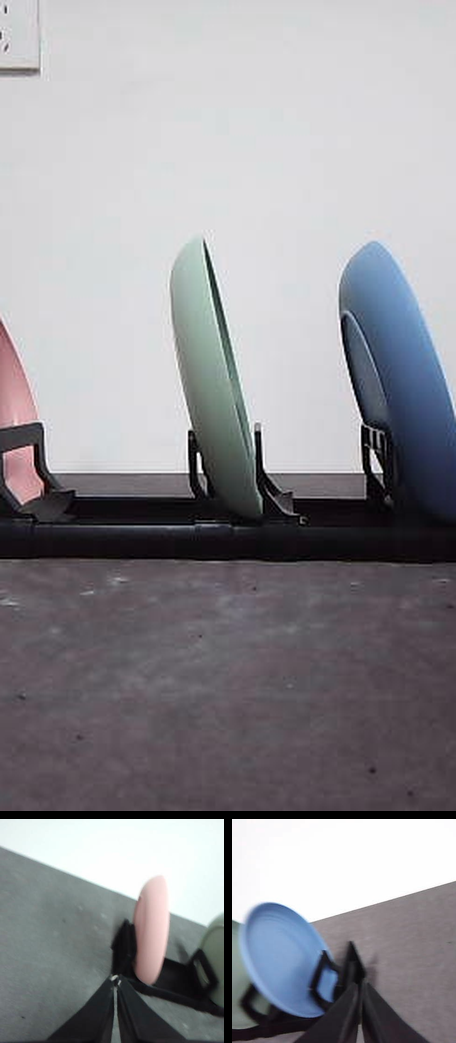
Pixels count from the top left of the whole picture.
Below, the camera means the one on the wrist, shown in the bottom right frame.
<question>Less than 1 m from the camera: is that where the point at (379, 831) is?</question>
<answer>Yes</answer>
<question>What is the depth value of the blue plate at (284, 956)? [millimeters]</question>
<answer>Estimated at 419 mm.</answer>
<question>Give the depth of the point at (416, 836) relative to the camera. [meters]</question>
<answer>The point at (416, 836) sits about 0.651 m away.</answer>
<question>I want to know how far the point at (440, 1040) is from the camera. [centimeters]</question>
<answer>Approximately 31.0 cm.</answer>
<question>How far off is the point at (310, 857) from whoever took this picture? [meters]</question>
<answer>0.718 m, roughly.</answer>
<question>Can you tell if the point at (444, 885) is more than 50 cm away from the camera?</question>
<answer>Yes</answer>
